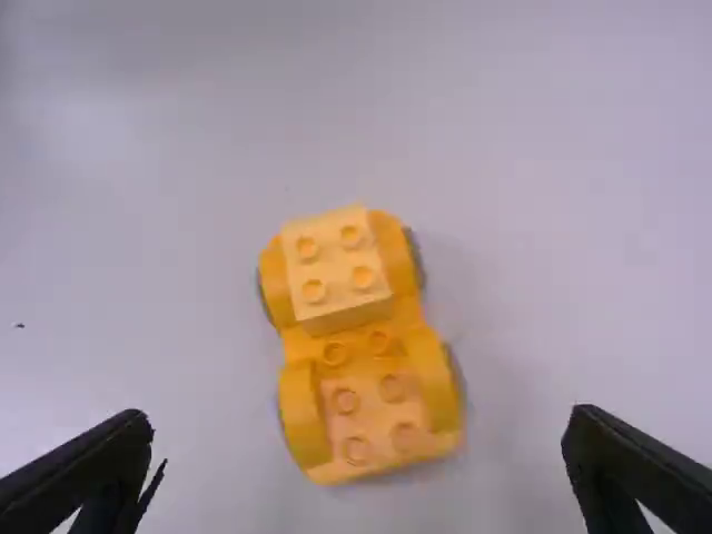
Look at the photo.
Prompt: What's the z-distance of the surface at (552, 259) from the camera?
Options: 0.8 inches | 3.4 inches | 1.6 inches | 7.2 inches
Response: 7.2 inches

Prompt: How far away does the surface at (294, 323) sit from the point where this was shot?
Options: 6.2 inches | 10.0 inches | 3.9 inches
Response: 6.2 inches

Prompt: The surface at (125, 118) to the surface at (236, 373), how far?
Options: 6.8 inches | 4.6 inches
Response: 6.8 inches

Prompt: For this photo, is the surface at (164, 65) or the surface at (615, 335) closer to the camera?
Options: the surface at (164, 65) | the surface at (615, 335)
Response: the surface at (615, 335)

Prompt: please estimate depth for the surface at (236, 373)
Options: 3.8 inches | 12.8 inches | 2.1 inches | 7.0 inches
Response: 7.0 inches

